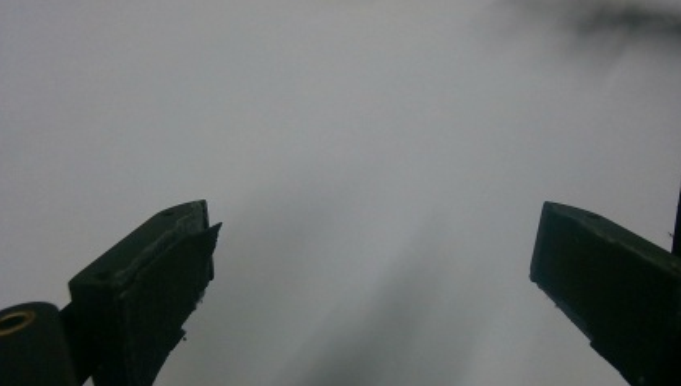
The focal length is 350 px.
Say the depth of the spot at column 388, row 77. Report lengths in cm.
around 26.1 cm
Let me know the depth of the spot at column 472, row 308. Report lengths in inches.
around 6.4 in
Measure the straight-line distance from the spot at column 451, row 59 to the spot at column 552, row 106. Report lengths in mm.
around 84 mm
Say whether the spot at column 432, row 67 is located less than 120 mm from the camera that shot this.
nope
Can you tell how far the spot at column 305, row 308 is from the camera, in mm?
around 156 mm
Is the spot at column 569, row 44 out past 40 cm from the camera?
nope
